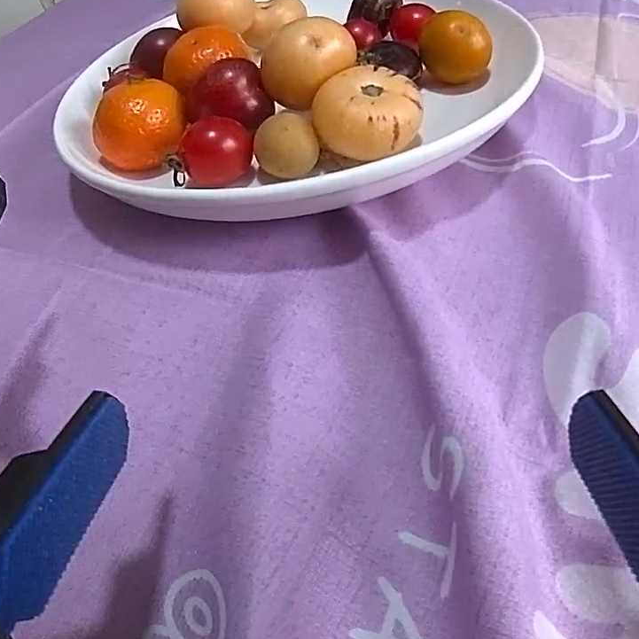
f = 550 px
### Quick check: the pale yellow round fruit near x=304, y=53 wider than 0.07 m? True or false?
False

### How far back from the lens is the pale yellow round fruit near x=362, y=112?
About 0.210 m

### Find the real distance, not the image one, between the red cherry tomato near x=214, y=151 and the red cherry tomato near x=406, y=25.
About 0.148 m

